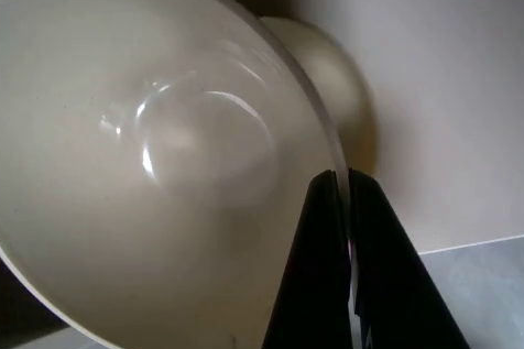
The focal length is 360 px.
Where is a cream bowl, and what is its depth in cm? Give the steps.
Position in the image: (323, 65)
Edge pixels: (295, 20), (377, 158)
Span in pixels = √((377 − 295)² + (158 − 20)²) = 161 px
True span ≈ 9.8 cm
Distance from the camera = focal length × true span ÷ span in pixels = 360 × 9.8 ÷ 161 = 21.9 cm
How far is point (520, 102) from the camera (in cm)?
18.4
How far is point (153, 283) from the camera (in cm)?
18.1
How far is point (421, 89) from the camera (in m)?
0.201
